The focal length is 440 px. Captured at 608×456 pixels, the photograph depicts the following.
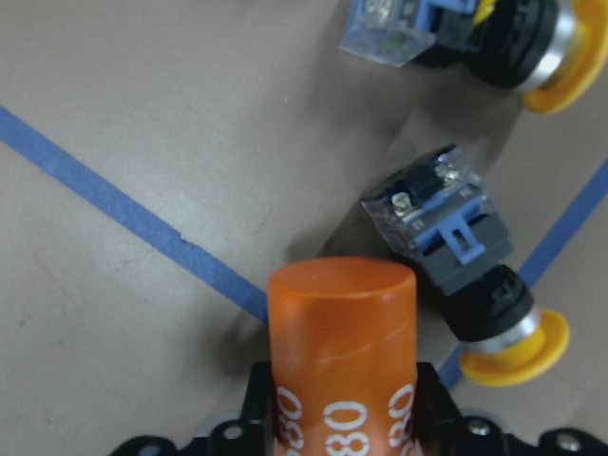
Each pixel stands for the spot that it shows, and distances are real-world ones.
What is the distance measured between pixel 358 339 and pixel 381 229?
4.8 centimetres

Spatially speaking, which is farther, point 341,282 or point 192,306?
point 192,306

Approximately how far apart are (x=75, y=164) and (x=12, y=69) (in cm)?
3.6

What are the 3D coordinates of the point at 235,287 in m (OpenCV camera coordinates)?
(-0.027, 0.022, 0.166)

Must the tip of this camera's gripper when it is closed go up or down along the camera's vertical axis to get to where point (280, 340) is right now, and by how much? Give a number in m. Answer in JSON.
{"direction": "up", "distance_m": 0.024}

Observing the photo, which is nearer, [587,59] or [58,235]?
[587,59]

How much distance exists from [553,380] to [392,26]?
0.525ft

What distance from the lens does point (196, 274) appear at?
16.3cm

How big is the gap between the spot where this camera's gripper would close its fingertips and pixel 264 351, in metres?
0.03

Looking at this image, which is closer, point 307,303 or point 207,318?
point 307,303

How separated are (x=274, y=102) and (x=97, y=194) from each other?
0.07m

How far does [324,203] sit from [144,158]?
0.07 meters

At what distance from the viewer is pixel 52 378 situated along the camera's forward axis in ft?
0.54

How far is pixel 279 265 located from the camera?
0.17 m

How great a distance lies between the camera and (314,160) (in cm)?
16.2

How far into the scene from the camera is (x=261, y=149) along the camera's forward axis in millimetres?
159

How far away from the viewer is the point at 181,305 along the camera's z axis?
0.16 metres

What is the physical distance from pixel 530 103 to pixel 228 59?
0.11m

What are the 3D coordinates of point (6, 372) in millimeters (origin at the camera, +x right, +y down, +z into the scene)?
(-110, 53, 161)

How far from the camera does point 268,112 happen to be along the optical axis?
0.16m

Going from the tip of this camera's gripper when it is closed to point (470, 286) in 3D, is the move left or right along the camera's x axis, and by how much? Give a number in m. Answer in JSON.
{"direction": "right", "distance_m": 0.040}

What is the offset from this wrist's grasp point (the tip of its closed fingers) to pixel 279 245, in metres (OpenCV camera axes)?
(-0.023, -0.051, 0.005)

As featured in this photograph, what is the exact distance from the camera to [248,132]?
0.516 feet

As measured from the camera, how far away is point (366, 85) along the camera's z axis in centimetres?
16.0

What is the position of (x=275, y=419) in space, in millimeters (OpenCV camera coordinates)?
(-10, 61, 142)
